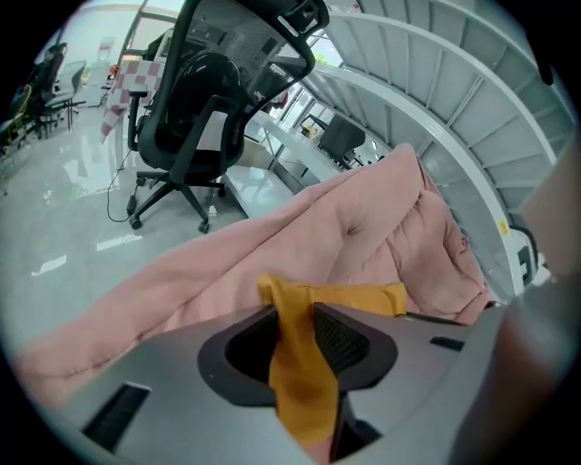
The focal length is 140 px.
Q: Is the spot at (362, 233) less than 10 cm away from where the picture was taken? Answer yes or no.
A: No
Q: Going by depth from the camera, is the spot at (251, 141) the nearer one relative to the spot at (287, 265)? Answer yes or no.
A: No
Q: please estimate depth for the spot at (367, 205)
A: 19.2 cm
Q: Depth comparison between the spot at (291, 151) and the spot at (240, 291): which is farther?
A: The spot at (291, 151)
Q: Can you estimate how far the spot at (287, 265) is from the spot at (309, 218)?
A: 6.1 cm
